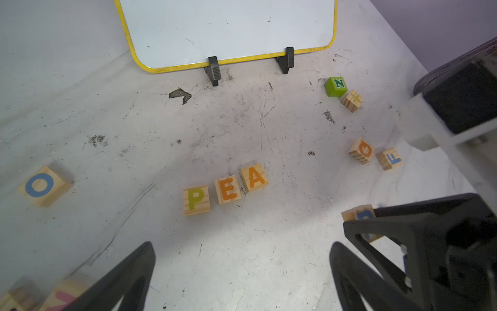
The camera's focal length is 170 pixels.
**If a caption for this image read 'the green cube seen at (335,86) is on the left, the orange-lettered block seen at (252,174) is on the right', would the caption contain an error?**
Yes.

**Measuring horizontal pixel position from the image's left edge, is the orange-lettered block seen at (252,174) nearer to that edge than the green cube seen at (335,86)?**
Yes.

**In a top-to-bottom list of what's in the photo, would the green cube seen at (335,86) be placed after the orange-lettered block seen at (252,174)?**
No.

